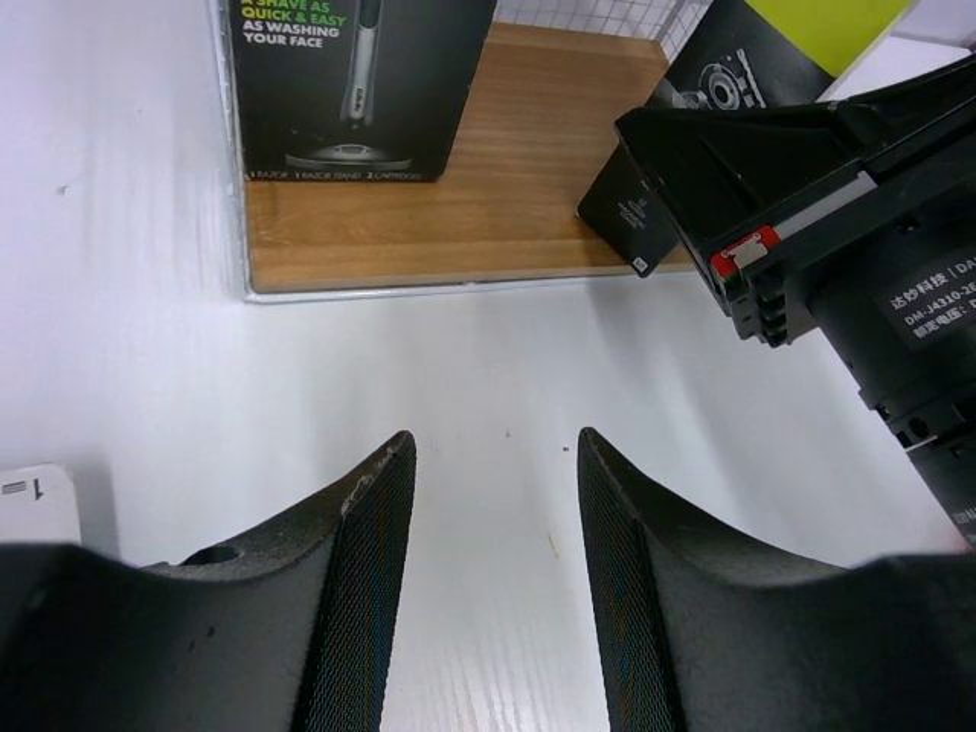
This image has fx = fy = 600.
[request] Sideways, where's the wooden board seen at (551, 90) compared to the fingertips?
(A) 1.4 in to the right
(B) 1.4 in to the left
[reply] A
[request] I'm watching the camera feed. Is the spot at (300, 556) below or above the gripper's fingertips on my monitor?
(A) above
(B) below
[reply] B
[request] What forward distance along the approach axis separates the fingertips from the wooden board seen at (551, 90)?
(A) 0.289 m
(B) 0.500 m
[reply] A
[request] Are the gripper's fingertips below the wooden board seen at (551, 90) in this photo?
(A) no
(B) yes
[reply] B
